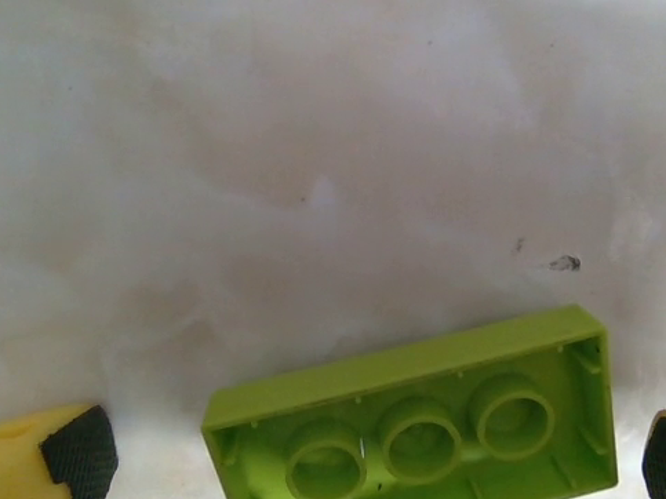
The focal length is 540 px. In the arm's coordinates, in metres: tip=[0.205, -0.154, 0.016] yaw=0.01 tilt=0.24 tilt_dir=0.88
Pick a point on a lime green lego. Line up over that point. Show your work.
Lime green lego: pixel (417, 432)
Where the gripper would land: (377, 434)
Error right in the picture ≈ 0.007 m
Error up in the picture ≈ 0.000 m
Picture right, in the arm's axes = (cos(yaw), sin(yaw)) = (cos(0.01), sin(0.01)) = (1.000, 0.010)
Picture up, in the arm's axes = (-sin(yaw), cos(yaw)) = (-0.010, 1.000)
Move = error right × picture right + error up × picture up = 0.007 × (1.000, 0.010) + 0.000 × (-0.010, 1.000) = (0.007, 0.000) m
New position = tip + move = (0.205, -0.154) + (0.007, 0.000) = (0.212, -0.154) m
Distance to move = √(0.007² + 0.000²) = 0.007 m
Lined up before the move (within 0.02 m)? 0.007 < 0.02, so yes
